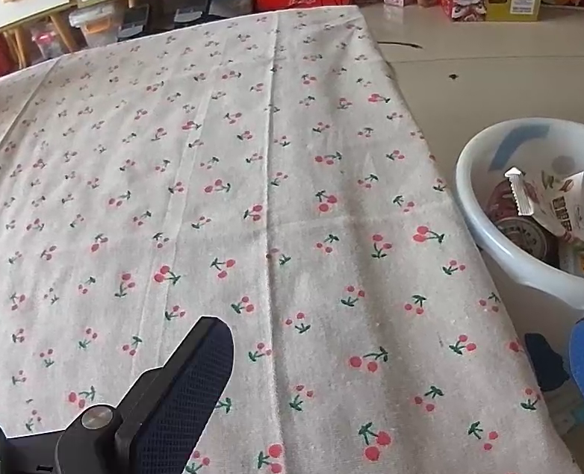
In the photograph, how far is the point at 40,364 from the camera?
0.799ft

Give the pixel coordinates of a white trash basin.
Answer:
(479, 186)

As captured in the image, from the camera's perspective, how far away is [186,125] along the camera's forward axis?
374 mm

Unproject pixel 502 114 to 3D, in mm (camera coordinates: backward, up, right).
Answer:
(-820, 243, 411)

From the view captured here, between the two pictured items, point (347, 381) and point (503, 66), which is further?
point (503, 66)

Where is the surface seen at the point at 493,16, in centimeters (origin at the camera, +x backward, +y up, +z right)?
(-108.6, 61.7, 53.9)

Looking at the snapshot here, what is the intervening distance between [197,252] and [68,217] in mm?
125

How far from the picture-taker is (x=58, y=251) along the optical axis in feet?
0.990

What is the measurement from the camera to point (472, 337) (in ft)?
0.699

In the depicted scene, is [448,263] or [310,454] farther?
[448,263]

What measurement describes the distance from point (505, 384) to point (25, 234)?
1.125 ft

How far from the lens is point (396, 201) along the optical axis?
287 mm

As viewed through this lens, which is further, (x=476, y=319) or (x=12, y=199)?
(x=12, y=199)

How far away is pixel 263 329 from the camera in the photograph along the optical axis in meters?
0.235

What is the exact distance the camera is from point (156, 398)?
8.5 centimetres

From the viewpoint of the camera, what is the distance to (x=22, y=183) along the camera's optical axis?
36.9 cm

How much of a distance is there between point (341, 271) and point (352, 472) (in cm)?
11.0

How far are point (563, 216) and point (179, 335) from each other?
0.279 meters
